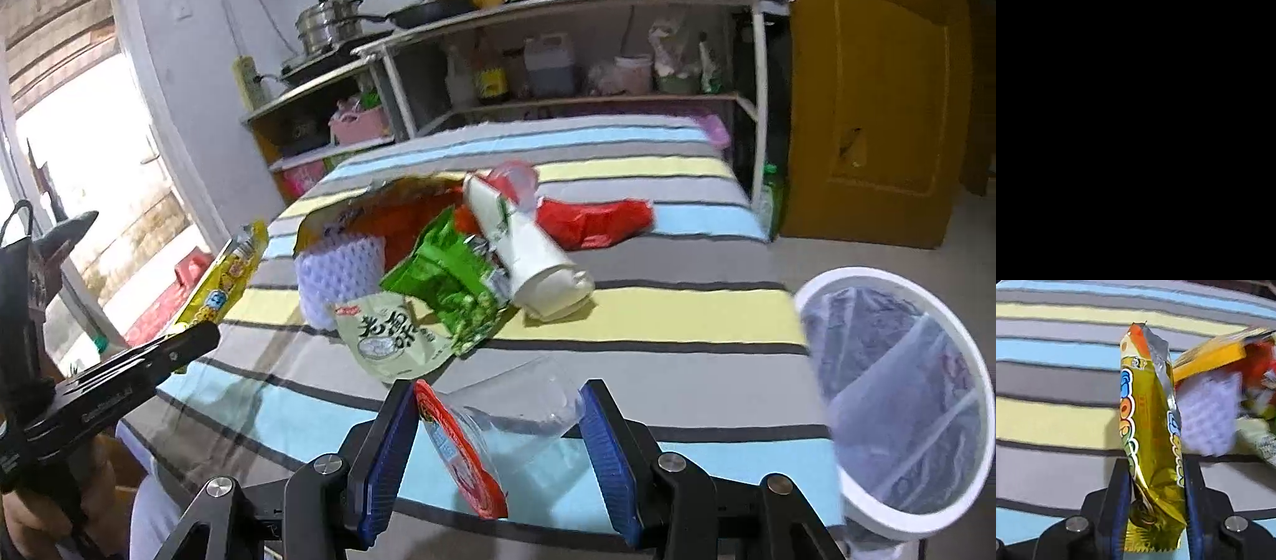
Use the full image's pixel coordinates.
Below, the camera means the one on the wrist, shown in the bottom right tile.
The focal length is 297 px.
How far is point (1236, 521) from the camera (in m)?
0.075
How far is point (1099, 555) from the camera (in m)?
0.066
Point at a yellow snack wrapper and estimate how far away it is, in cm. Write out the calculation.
Position in the image: (1151, 415)
Edge pixels: (1121, 438), (1179, 436)
Size in the image = √((1179 − 1121)² + (438 − 436)²) = 58 px
Real size ≈ 2.4 cm
Depth = focal length × real size / size in the image = 297 × 2.4 / 58 = 12.3 cm
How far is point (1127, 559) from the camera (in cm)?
14.3
